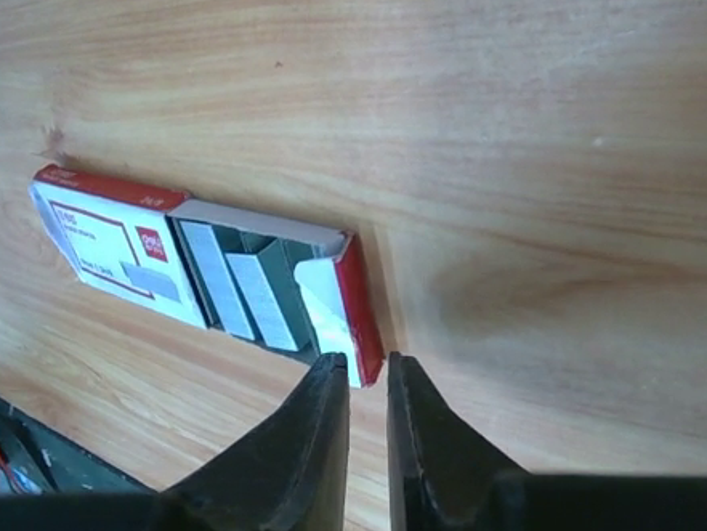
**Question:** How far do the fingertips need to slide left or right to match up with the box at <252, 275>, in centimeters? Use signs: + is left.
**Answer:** 2.2

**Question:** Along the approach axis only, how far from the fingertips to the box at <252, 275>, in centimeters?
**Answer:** 2.7

